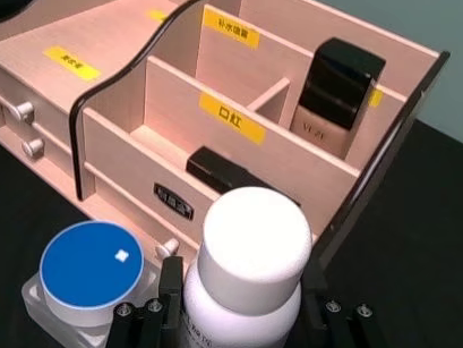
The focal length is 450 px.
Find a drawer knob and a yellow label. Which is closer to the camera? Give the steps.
Drawer knob: at (33, 149), depth ≈ 33.4 cm
Yellow label: at (208, 103), depth ≈ 28.5 cm
Depths: 28.5 < 33.4
Closer to the camera: yellow label
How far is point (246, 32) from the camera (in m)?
0.318
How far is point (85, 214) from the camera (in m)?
0.322
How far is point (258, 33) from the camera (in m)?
0.311
